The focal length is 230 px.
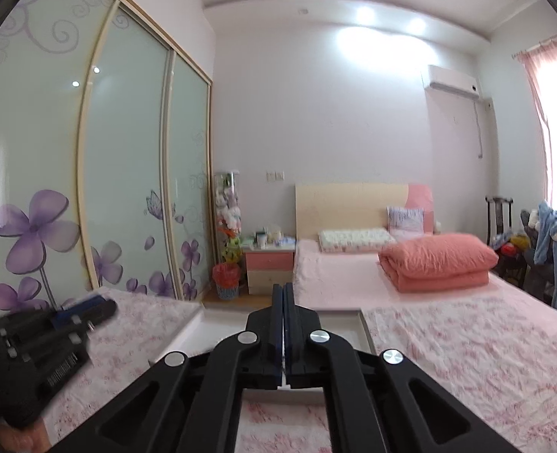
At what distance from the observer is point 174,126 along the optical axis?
1635mm

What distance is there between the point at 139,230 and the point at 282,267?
4.111 ft

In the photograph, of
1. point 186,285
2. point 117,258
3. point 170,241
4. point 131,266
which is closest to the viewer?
point 117,258

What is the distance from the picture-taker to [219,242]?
7.797ft

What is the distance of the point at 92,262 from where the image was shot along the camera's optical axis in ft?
2.714

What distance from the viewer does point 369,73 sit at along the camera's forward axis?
2.050 meters

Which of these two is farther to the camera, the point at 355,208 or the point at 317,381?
the point at 355,208

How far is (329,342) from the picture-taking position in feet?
0.250

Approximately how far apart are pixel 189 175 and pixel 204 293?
44.14 inches

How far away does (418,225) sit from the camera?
2.029 meters

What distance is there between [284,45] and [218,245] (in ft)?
7.935

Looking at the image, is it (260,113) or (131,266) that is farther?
(260,113)

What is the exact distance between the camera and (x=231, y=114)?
7.500 ft

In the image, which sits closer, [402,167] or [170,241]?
[170,241]

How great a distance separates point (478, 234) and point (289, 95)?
9.222ft

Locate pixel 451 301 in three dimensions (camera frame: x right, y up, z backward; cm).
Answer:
(41.7, -18.0, -43.2)

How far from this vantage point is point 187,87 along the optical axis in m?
1.740

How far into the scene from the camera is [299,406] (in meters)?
0.231

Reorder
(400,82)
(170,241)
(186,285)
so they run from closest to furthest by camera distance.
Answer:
(170,241)
(186,285)
(400,82)

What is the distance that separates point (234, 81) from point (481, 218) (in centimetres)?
339.2

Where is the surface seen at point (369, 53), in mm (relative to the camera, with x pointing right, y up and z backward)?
(1026, 2003, -2001)

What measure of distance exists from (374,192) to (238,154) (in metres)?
1.432

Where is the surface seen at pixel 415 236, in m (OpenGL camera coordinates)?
(1.261, -0.082, -1.906)
